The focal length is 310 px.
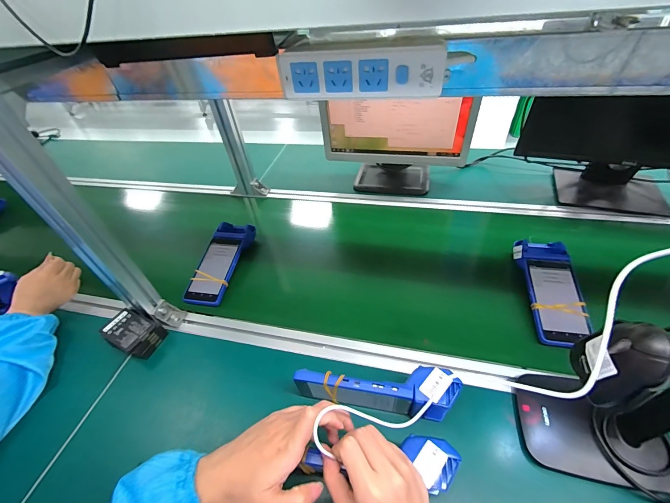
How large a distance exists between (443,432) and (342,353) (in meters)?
0.195

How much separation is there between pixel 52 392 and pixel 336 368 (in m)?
0.490

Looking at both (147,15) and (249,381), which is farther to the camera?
(249,381)

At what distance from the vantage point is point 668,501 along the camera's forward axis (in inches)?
14.10

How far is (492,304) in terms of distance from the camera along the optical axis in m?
0.592

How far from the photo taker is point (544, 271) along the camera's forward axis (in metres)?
0.561

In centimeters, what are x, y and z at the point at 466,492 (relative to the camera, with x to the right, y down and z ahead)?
(16.6, 30.5, 38.6)

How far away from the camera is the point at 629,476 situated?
36.0 cm

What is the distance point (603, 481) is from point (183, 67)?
1.425 meters

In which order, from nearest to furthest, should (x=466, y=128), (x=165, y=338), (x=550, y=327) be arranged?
1. (x=550, y=327)
2. (x=165, y=338)
3. (x=466, y=128)

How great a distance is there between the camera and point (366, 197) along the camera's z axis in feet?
2.802

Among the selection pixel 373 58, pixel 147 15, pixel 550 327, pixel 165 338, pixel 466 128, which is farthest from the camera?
pixel 466 128

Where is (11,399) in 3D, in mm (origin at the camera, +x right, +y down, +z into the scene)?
(-515, 236, 486)

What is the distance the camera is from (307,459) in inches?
13.94

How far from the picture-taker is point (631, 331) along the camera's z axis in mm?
279

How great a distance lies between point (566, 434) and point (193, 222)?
112.6cm

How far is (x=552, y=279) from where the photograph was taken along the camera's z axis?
1.805 ft

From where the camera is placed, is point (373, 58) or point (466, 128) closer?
point (373, 58)

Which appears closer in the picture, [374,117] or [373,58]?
[373,58]

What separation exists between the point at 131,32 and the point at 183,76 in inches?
38.03

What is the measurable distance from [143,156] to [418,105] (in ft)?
3.909

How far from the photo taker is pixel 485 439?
1.374 ft

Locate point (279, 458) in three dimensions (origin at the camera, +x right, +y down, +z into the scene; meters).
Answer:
(-0.056, 0.212, 0.313)
